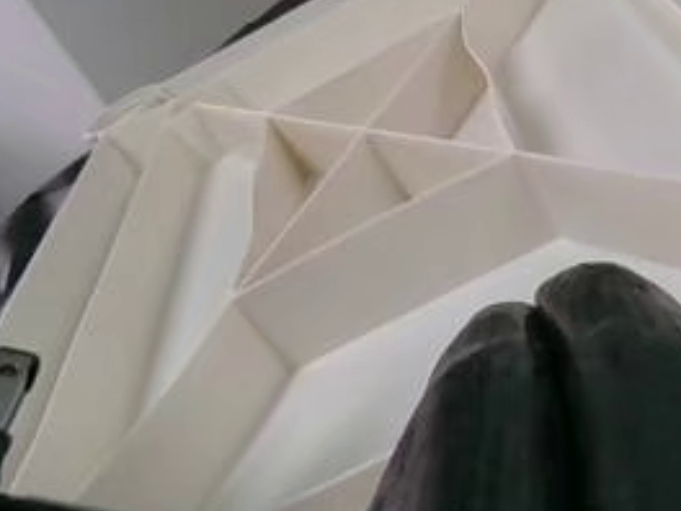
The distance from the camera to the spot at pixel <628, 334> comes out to 7.5 cm.
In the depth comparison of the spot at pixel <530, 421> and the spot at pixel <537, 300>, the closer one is the spot at pixel <530, 421>.
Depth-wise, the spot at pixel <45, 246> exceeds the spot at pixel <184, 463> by 9.5 cm.
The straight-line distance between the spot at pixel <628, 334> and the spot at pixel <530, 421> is 1.1 cm.
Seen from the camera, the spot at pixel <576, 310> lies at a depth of 8.1 cm.
